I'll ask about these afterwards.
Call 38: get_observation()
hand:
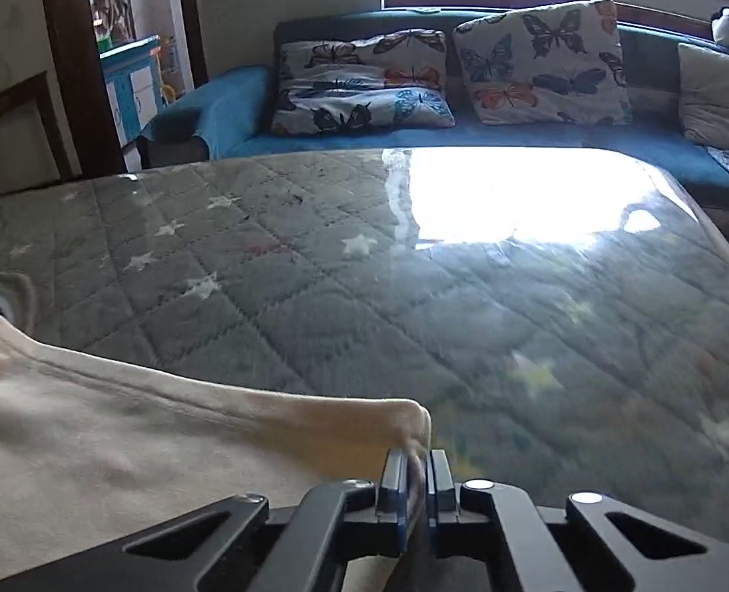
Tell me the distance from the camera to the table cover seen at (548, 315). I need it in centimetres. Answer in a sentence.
I'd say 23.0 cm.
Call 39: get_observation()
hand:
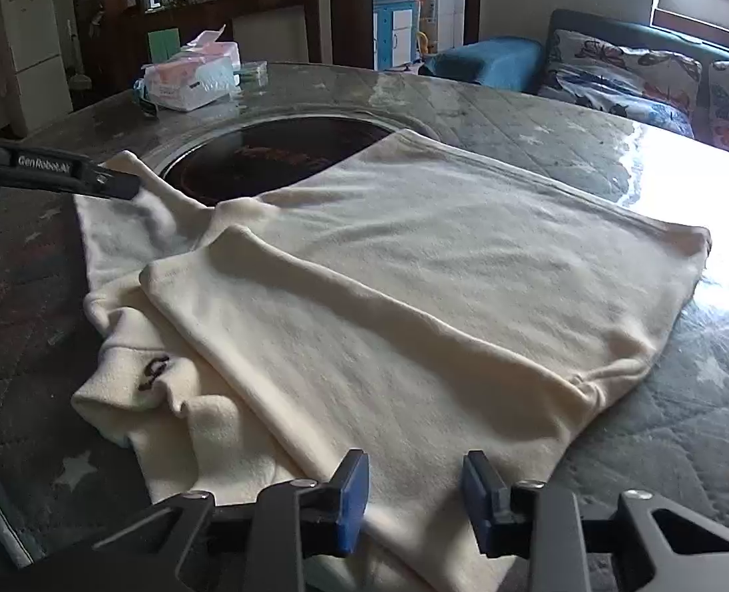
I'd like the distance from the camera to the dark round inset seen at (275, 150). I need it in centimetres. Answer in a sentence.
The camera is 46.7 cm from the dark round inset seen at (275, 150).
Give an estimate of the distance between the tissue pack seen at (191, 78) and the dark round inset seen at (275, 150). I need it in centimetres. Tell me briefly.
Close to 25.0 cm.
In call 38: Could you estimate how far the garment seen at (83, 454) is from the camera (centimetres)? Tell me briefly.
Looks like 15.5 cm.
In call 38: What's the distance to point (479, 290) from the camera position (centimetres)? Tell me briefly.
25.0 cm from the camera.
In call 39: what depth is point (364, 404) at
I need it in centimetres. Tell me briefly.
Roughly 19.1 cm.
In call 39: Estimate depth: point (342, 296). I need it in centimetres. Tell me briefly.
24.2 cm.
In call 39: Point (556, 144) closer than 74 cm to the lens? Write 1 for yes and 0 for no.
1
